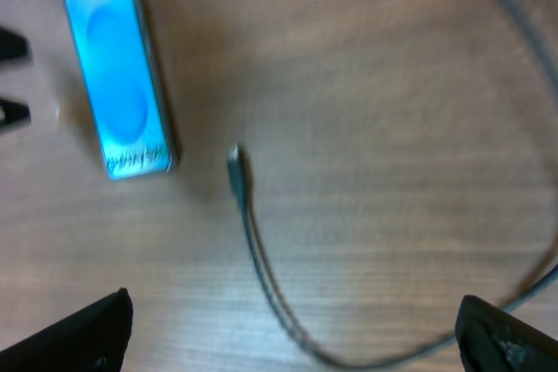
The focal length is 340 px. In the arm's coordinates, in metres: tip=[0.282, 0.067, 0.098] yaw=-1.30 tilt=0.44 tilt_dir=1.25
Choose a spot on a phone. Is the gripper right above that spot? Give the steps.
Phone: pixel (108, 27)
Going straight down, the gripper lands at: (365, 213)
Error right in the image ≈ -0.180 m
Error up in the image ≈ 0.117 m
Image right, in the arm's axes = (cos(yaw), sin(yaw)) = (cos(-1.30), sin(-1.30)) = (0.267, -0.964)
Image up, in the arm's axes = (-sin(yaw), cos(yaw)) = (0.964, 0.267)
Move = error right * image right + error up * image up = -0.180 * (0.267, -0.964) + 0.117 * (0.964, 0.267) = (0.065, 0.205) m
New position = tip + move = (0.282, 0.067) + (0.065, 0.205) = (0.347, 0.272) m
Length of the move = sqrt(0.065^2 + 0.205^2) = 0.215 m
Lined up (within 0.02 m)? 0.215 >= 0.02, so no
